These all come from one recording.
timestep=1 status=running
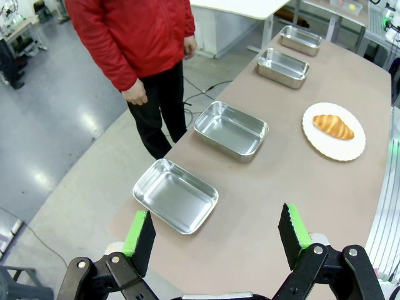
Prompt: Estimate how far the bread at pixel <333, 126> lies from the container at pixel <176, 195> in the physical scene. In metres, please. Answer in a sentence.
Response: The bread at pixel <333, 126> lies at a distance from the container at pixel <176, 195> of about 0.49 m.

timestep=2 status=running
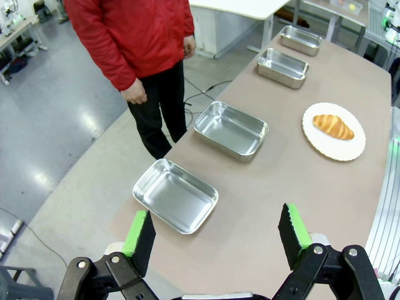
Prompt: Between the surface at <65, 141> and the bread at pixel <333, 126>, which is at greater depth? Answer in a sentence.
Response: Depth comparison of the surface at <65, 141> and the bread at pixel <333, 126>: the farther is the surface at <65, 141>.

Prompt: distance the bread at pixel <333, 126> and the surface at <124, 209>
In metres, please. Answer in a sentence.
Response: The straight-line distance between the bread at pixel <333, 126> and the surface at <124, 209> is 0.63 m.

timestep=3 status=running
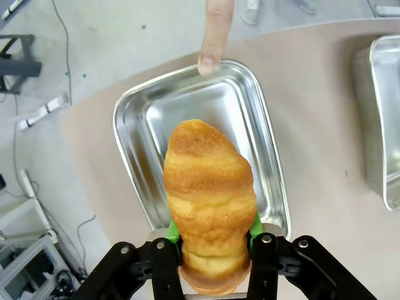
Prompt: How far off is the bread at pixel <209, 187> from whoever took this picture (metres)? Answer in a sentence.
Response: Along the camera's viewing axis, the bread at pixel <209, 187> is 0.11 m out.

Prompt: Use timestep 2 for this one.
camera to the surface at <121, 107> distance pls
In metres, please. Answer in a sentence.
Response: Along the camera's viewing axis, the surface at <121, 107> is 2.03 m out.

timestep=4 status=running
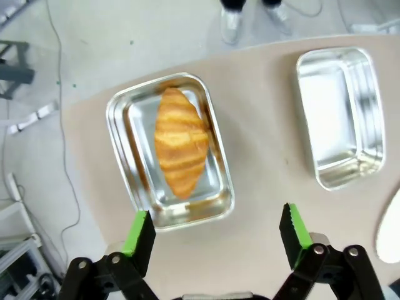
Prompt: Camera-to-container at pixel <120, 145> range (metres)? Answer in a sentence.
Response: Along the camera's viewing axis, the container at pixel <120, 145> is 0.28 m out.

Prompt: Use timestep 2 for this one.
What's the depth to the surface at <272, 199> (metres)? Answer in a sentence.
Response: The camera is separated from the surface at <272, 199> by 0.54 m.

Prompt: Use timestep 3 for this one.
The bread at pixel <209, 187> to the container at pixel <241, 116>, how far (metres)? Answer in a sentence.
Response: Going straight from the bread at pixel <209, 187> to the container at pixel <241, 116> covers 0.13 m.

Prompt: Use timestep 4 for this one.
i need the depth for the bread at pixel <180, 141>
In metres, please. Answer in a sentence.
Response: The bread at pixel <180, 141> is at a depth of 0.27 m.

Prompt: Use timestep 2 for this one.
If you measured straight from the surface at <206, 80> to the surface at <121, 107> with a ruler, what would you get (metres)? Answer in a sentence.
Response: The distance of the surface at <206, 80> from the surface at <121, 107> is about 0.85 m.

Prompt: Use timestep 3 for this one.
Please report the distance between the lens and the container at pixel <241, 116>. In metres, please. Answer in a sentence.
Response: From where the picture was taken, the container at pixel <241, 116> is about 0.22 m away.

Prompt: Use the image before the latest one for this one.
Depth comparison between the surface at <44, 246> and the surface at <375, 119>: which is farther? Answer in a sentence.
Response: In terms of distance to the camera, between the surface at <44, 246> and the surface at <375, 119> the larger belongs to the surface at <44, 246>.

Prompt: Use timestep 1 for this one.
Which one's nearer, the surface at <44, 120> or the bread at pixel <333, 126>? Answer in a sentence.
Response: Of the surface at <44, 120> and the bread at pixel <333, 126>, nearest the camera position is the bread at pixel <333, 126>.

